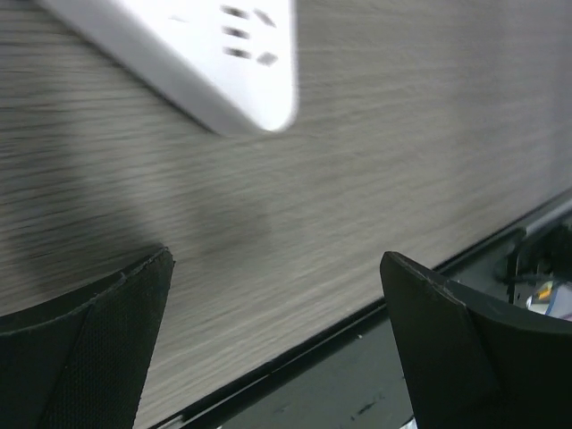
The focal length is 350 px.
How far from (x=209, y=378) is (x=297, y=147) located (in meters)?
0.125

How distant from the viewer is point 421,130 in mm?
238

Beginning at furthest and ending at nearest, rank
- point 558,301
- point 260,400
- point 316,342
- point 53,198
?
1. point 558,301
2. point 316,342
3. point 260,400
4. point 53,198

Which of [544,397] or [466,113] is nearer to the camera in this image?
[544,397]

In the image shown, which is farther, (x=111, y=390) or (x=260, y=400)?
(x=260, y=400)

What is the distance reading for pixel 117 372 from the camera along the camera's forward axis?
101 mm

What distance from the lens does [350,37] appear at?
0.617 feet

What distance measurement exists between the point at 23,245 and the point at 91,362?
0.199ft

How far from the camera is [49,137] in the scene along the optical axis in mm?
120

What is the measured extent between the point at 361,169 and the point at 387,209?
0.125 ft

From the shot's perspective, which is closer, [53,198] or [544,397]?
[544,397]

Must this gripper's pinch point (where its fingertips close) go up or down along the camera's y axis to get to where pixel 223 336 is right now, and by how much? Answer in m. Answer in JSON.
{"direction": "down", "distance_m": 0.042}

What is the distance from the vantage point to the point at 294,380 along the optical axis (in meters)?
0.208

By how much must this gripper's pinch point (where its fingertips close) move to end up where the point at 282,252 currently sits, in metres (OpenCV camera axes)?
(0.001, 0.001, 0.038)

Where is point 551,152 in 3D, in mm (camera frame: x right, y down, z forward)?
(287, -69, 376)

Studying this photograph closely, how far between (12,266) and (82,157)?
4.4cm

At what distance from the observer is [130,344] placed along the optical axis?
0.360 ft

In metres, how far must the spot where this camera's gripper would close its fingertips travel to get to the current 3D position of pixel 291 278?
0.048

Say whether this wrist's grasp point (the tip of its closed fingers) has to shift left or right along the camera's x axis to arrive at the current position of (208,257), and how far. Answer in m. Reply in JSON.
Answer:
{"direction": "left", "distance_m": 0.033}

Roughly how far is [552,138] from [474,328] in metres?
0.393

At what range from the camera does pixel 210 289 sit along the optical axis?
166 millimetres

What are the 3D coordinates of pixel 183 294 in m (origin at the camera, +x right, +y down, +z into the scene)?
(-0.047, 0.035, 0.159)

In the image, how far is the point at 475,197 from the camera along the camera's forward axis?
296mm

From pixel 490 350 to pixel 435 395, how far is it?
0.113 feet

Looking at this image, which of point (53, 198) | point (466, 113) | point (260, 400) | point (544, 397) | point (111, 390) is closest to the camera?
point (544, 397)

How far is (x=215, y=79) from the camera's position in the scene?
112 mm

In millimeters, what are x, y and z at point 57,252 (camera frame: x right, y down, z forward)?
(-84, 13, 127)
